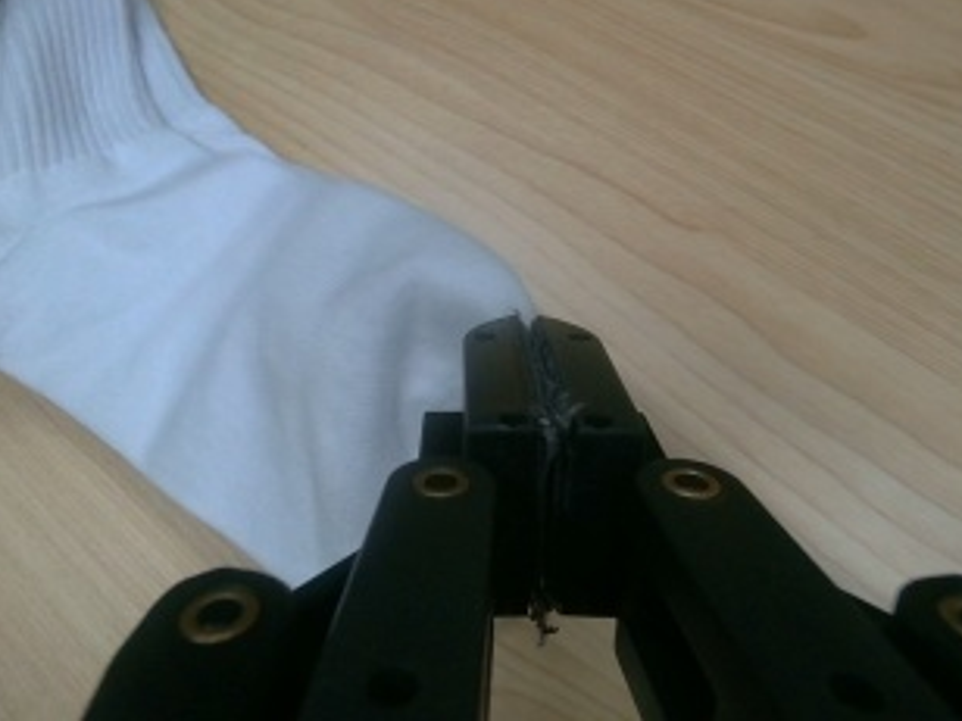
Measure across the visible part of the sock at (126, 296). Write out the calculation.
True size: about 9.3 cm
Edges: (51, 397), (247, 134)
Size in pixels = sqrt((247 - 51)^2 + (397 - 134)^2) = 328 px
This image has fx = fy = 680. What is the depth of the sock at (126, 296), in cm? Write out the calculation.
Depth = focal length * true size / size in pixels = 680 * 9.3 / 328 = 19.3 cm
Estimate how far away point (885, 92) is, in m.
0.20
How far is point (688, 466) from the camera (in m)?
0.07
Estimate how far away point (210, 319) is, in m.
0.18
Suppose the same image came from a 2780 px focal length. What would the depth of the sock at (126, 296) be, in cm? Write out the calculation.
Depth = focal length * true size / size in pixels = 2780 * 9.3 / 328 = 78.8 cm
